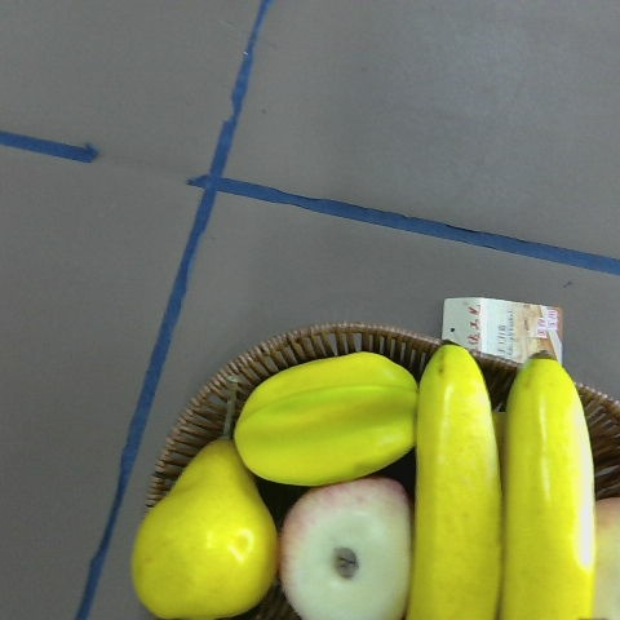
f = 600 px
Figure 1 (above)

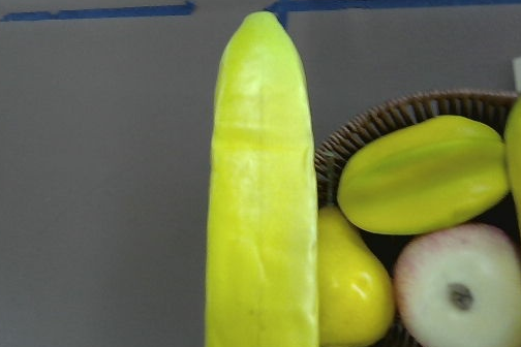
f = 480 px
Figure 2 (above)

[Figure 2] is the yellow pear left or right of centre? right
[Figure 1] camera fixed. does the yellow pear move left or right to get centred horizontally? right
